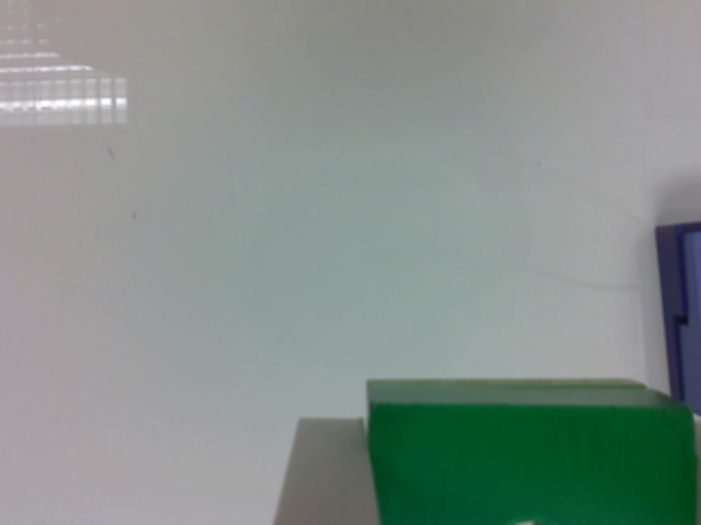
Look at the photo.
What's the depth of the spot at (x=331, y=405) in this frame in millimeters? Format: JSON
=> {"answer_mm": 315}
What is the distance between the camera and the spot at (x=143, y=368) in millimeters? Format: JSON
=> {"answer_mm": 316}
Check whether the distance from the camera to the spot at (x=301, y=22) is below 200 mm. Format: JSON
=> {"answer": false}
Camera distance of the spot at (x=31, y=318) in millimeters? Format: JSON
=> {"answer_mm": 317}
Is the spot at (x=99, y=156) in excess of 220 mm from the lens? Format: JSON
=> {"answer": true}
